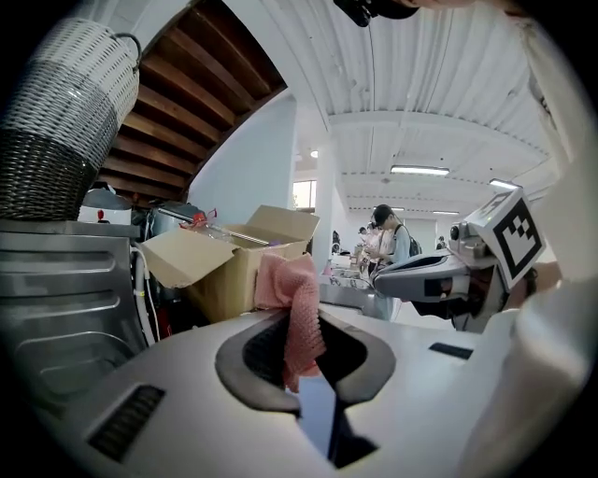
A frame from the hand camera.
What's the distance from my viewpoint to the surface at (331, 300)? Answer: Approximately 66.0 cm
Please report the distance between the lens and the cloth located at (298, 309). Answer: Approximately 8.4 cm
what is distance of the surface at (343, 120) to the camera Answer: Approximately 147.3 cm
